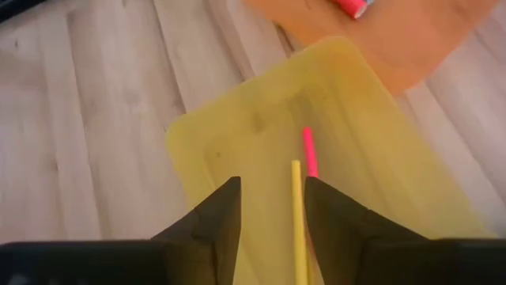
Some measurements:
### Considering only the vertical axis of the image, is the yellow marker seen at (296, 210) down or up from the pink marker seen at (309, 153)?
down

### moving the gripper right: does that increase its distance from the yellow marker seen at (296, 210)?
No.

### In which horizontal direction in the image should the gripper be moved to line up with the pink marker seen at (309, 153)?
right

